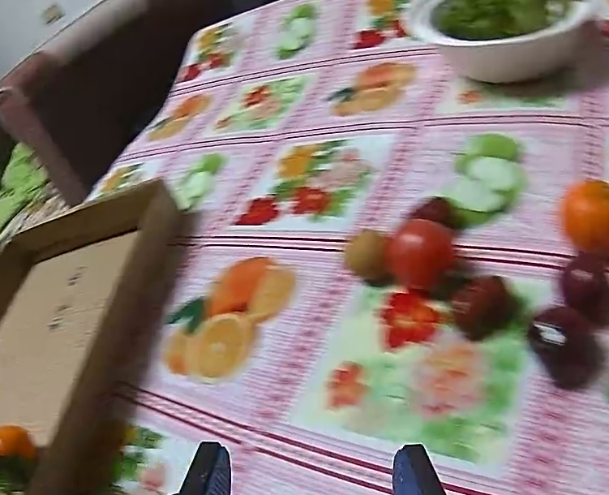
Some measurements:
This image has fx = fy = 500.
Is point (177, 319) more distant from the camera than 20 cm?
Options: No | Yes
Yes
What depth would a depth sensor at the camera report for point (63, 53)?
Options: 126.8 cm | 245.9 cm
126.8 cm
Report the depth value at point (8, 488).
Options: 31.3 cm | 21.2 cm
21.2 cm
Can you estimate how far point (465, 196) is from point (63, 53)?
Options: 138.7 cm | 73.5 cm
138.7 cm
